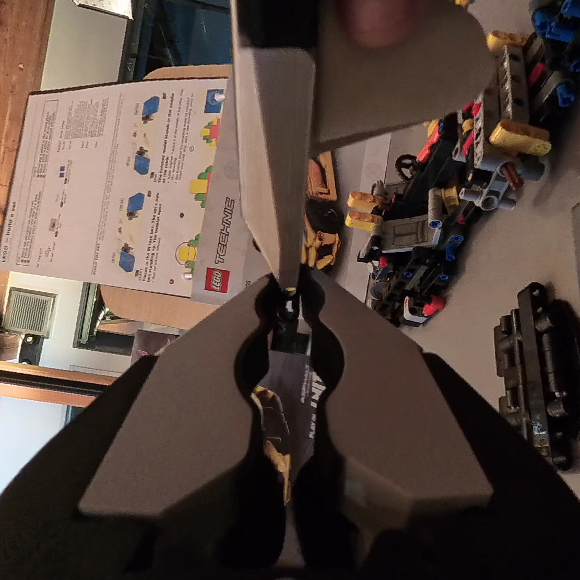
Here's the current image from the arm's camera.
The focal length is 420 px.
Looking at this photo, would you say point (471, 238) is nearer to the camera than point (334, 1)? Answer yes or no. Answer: no
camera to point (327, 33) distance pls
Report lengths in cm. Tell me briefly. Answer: Roughly 9.3 cm.
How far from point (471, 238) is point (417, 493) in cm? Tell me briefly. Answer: 20.3 cm or so.
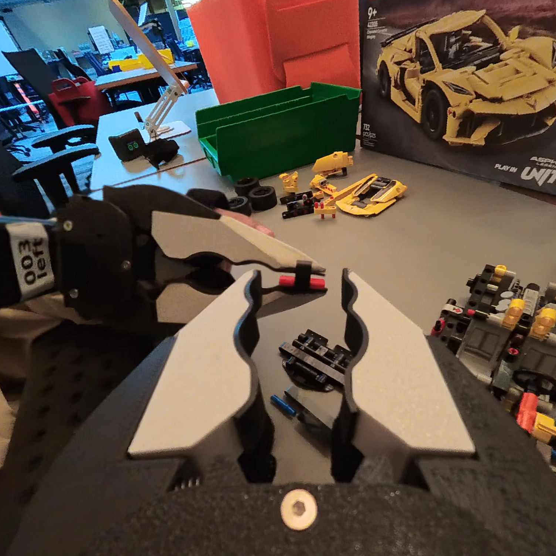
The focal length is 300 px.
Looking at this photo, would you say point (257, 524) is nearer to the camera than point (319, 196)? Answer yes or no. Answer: yes
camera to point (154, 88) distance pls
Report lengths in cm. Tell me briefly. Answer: Roughly 286.1 cm.
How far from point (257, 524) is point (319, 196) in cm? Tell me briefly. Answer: 47.2 cm or so.
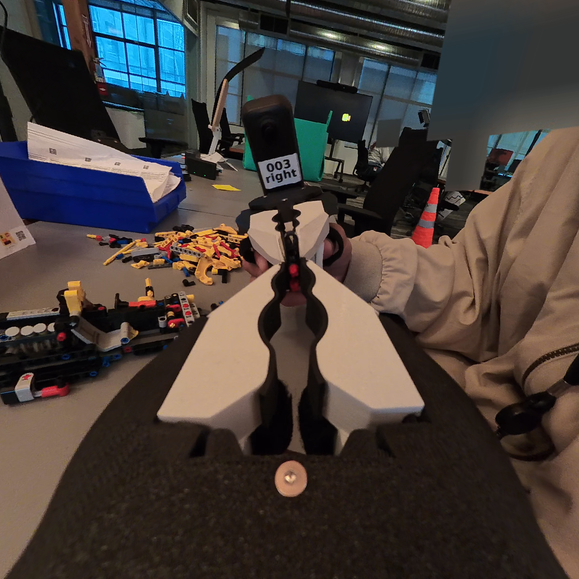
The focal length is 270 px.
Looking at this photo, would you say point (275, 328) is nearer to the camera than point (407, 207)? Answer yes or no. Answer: yes
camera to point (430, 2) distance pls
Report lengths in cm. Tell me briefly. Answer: Roughly 380.1 cm.
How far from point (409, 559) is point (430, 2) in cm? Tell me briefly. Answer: 592.2 cm or so.
